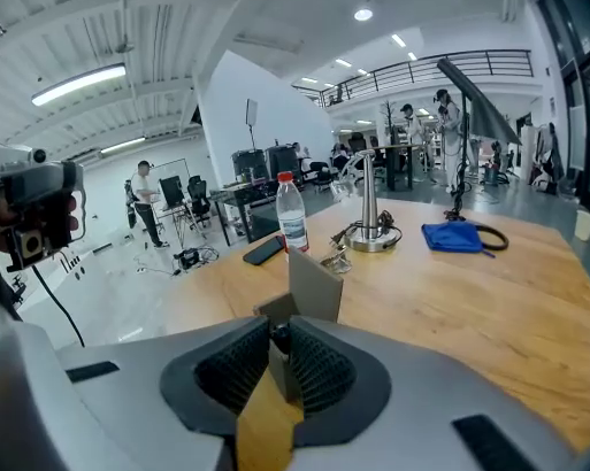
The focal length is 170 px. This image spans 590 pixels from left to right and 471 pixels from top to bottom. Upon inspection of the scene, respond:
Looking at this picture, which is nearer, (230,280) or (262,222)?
(230,280)

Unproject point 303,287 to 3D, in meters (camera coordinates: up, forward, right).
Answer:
(-0.056, 0.181, 0.009)

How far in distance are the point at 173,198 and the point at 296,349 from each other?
3.322 m

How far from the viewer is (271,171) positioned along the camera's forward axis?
10.935ft

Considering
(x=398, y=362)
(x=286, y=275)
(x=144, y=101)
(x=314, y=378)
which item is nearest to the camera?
(x=398, y=362)

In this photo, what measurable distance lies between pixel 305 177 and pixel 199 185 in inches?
92.18

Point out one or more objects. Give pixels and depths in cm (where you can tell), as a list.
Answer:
- holder (313, 283): 16.3 cm
- marker (281, 339)

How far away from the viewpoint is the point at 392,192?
8.915 feet

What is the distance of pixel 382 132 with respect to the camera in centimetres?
417.1

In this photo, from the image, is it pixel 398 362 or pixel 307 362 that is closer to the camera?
pixel 398 362

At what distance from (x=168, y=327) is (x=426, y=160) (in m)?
5.320

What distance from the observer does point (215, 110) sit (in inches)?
96.54

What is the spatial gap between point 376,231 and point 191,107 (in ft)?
14.368

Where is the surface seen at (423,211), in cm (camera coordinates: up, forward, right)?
(9.5, 61.4, 51.8)

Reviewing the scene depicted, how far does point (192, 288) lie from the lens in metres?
0.412

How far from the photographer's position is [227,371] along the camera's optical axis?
6.6cm

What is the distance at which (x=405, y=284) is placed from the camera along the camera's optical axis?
317 millimetres

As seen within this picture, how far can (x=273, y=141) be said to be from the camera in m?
3.396
